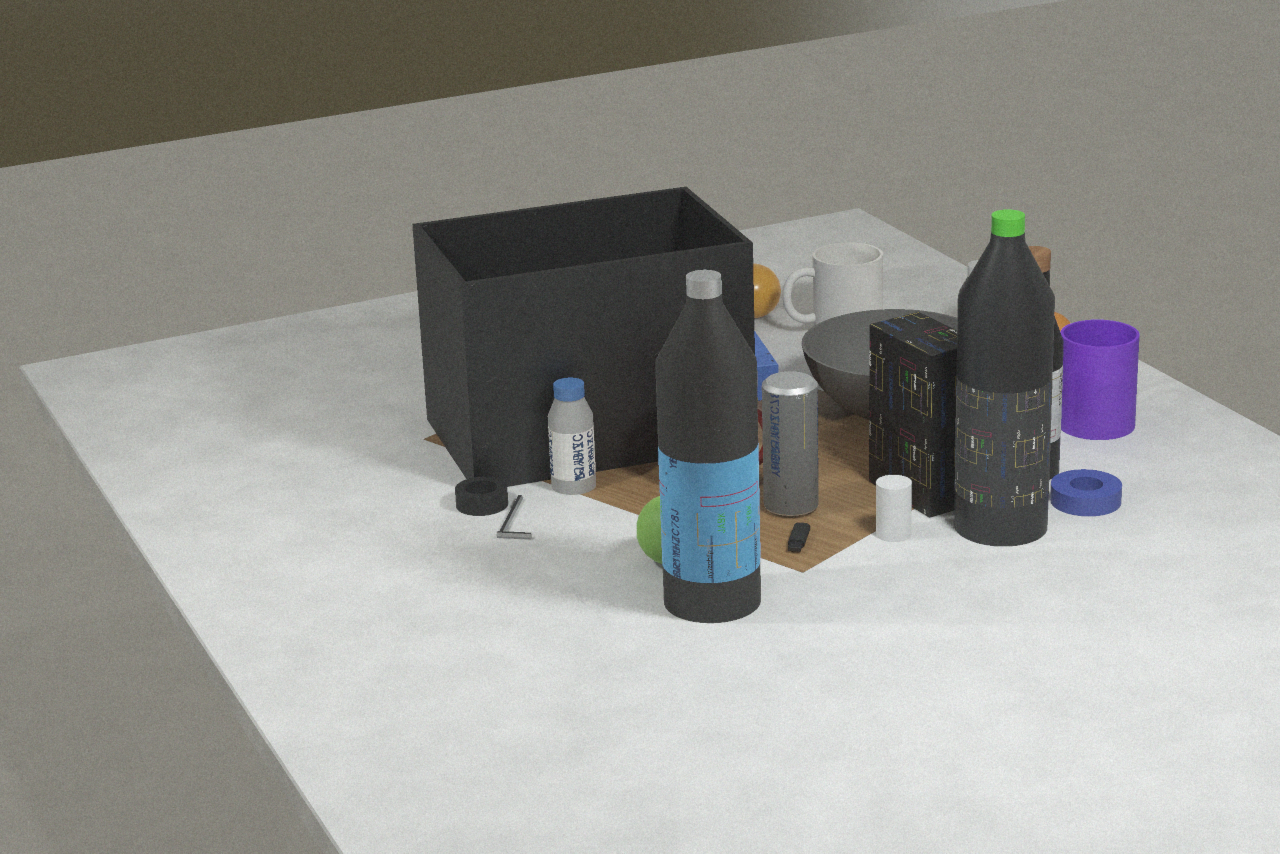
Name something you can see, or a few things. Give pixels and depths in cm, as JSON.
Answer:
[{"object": "mug", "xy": [840, 282], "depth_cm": 276.2}]

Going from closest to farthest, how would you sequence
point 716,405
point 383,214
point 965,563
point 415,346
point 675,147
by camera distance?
point 716,405 < point 965,563 < point 415,346 < point 383,214 < point 675,147

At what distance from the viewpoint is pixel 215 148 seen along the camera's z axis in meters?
6.780

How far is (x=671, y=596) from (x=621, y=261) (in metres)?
0.385

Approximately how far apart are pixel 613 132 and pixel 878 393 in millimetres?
4466

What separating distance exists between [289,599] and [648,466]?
0.426 meters

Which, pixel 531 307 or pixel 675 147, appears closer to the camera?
pixel 531 307

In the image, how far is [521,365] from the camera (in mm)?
2425

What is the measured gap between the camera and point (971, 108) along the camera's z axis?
6.873 meters

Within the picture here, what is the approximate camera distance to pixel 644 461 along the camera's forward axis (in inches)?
98.76

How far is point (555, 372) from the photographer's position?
2.440m

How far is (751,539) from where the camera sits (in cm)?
217.5

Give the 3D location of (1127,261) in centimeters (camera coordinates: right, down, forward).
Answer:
(112.1, -38.1, 567.8)

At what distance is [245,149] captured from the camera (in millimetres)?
6760

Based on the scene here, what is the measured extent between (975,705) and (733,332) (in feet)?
1.230

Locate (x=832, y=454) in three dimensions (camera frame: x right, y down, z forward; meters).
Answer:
(0.196, 0.028, 2.514)

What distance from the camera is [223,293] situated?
18.698 feet

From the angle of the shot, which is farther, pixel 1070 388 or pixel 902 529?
pixel 1070 388
